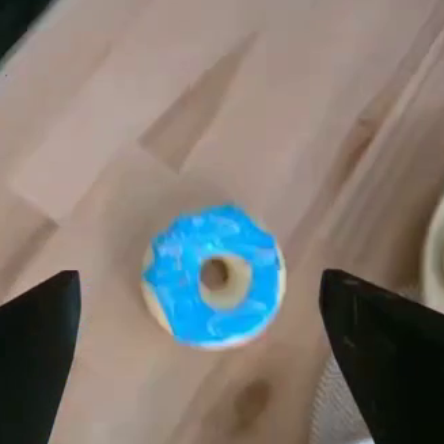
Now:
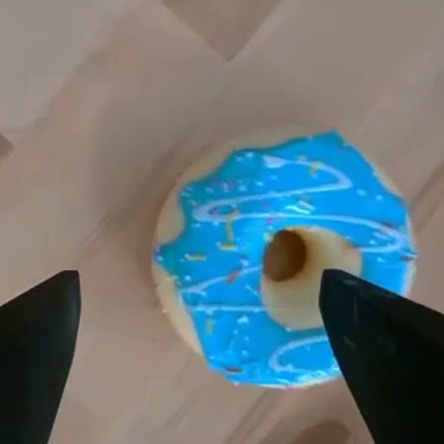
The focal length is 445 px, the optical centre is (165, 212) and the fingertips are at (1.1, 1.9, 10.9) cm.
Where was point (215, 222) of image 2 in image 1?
[170, 254]
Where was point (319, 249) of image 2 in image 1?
[230, 266]
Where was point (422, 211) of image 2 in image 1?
[298, 245]
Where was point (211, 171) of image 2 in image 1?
[166, 228]
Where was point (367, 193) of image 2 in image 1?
[249, 233]
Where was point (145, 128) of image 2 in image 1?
[132, 210]
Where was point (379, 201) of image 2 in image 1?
[256, 237]
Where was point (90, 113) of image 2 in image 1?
[101, 205]
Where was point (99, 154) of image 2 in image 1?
[107, 227]
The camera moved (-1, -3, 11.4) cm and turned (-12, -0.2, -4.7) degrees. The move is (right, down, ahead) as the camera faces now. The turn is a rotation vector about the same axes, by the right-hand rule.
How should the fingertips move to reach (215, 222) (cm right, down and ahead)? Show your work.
Match in image 1: (170, 254)
Lens distortion: small
With the camera's turn undone = (170, 254) rotated by (12, 0.2, 4.7) degrees = (172, 161)
Disparity in y = 161 - 222 = -61 px
Pixels from centre = 161 - 212 = -51 px
Depth = (focal length × move down - pixels from centre × move ahead) / disparity = (445 × (-3) - (-51) × 11.4) / (-61) = (-1335 - (-581.4)) / (-61) = -753.6 / (-61) = 12.4 cm
Right of the camera = (x - centre x) × depth / focal length = (215 - 165) × 12.4 / 445 = 1.4 cm
Down from the camera = (y - centre y) × depth / focal length = (222 - 212) × 12.4 / 445 = 0.3 cm
From the fingertips = (right, down, depth) - fingertips = (1.4, 0.3, 12.4) - (1.1, 1.9, 10.9) = (0.3, -1.6, 1.5) cm
If I closed now, would that point be between the fingertips? no
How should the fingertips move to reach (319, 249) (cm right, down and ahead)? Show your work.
Match in image 1: (230, 266)
Lens distortion: small
With the camera's turn undone = (230, 266) rotated by (12, 0.2, 4.7) degrees = (230, 178)
Disparity in x = 230 - 319 = -89 px
Pixels from centre = 230 - 165 = 65 px
Depth = (focal length × move right - pixels from centre × move ahead) / disparity = (445 × (-1) - 65 × 11.4) / (-89) = (-445 - 741) / (-89) = -1186 / (-89) = 13.3 cm
Right of the camera = (x - centre x) × depth / focal length = (319 - 165) × 13.3 / 445 = 4.6 cm
Down from the camera = (y - centre y) × depth / focal length = (249 - 212) × 13.3 / 445 = 1.1 cm
From the fingertips = (right, down, depth) - fingertips = (4.6, 1.1, 13.3) - (1.1, 1.9, 10.9) = (3.5, -0.8, 2.4) cm
If I closed now, would that point be between the fingertips? no
